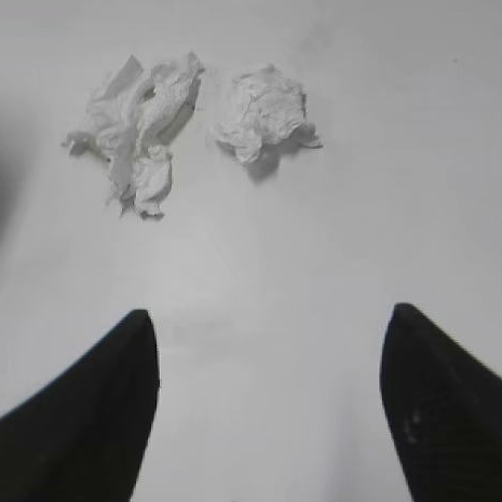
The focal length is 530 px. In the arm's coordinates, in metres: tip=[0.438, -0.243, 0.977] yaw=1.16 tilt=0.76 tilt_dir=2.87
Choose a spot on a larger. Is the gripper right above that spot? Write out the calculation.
Larger: at (139, 123)
Where the gripper would land: (310, 388)
Gap right in the image ≈ -0.102 m
Gap up in the image ≈ 0.165 m
Image right, in the arm's axes = (cos(yaw), sin(yaw)) = (cos(1.16), sin(1.16)) = (0.399, 0.917)
Image up, in the arm's axes = (-sin(yaw), cos(yaw)) = (-0.917, 0.399)
Move = gap right * image right + gap up * image up = -0.102 * (0.399, 0.917) + 0.165 * (-0.917, 0.399) = (-0.192, -0.028) m
Goal = tip + move = (0.438, -0.243) + (-0.192, -0.028) = (0.246, -0.271) m
Distance to move = sqrt((-0.192)^2 + (-0.028)^2) = 0.194 m
Lined up (within 0.02 m)? 0.194 >= 0.02, so no
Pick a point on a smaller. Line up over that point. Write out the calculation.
Smaller: at (265, 108)
Where the gripper would land: (310, 388)
Gap right in the image ≈ -0.022 m
Gap up in the image ≈ 0.167 m
Image right, in the arm's axes = (cos(yaw), sin(yaw)) = (cos(1.16), sin(1.16)) = (0.399, 0.917)
Image up, in the arm's axes = (-sin(yaw), cos(yaw)) = (-0.917, 0.399)
Move = gap right * image right + gap up * image up = -0.022 * (0.399, 0.917) + 0.167 * (-0.917, 0.399) = (-0.162, 0.046) m
Goal = tip + move = (0.438, -0.243) + (-0.162, 0.046) = (0.276, -0.197) m
Distance to move = sqrt((-0.162)^2 + 0.046^2) = 0.168 m
Lined up to begin with (within 0.02 m)? 0.168 >= 0.02, so no
